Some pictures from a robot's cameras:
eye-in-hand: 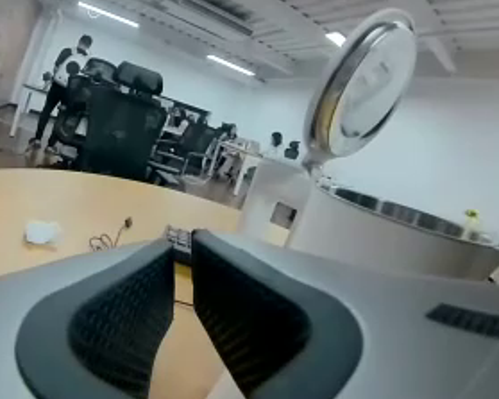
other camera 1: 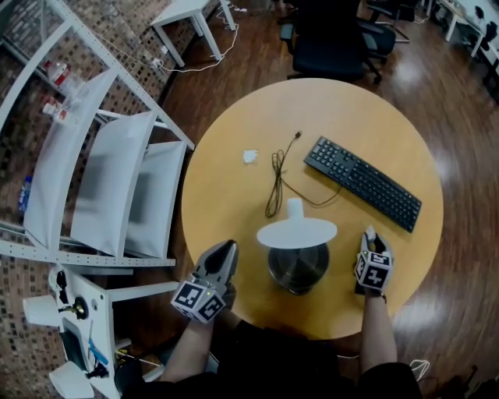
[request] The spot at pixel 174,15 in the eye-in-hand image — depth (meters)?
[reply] 3.5m
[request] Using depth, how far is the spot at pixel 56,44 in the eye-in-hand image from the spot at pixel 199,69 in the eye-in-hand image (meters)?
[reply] 2.7m
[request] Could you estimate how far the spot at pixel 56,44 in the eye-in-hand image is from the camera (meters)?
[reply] 3.2m
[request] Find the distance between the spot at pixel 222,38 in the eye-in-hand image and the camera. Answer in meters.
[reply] 4.0m
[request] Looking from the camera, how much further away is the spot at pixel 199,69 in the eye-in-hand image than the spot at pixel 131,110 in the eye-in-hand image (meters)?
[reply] 3.0m
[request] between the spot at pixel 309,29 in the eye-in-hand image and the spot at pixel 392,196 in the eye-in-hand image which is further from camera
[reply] the spot at pixel 392,196 in the eye-in-hand image
